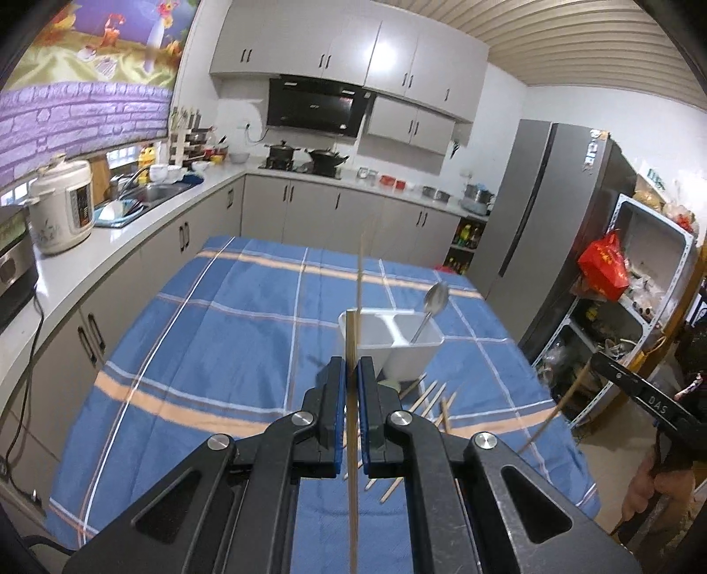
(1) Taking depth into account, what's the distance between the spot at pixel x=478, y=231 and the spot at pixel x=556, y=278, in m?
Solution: 1.374
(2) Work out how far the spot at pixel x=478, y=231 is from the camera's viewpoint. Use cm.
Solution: 252.5
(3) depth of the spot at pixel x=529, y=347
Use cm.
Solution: 157.0
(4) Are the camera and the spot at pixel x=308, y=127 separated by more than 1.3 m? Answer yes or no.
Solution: yes
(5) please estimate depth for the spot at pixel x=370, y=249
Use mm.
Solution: 2469
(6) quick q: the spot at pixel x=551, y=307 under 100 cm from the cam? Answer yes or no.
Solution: no
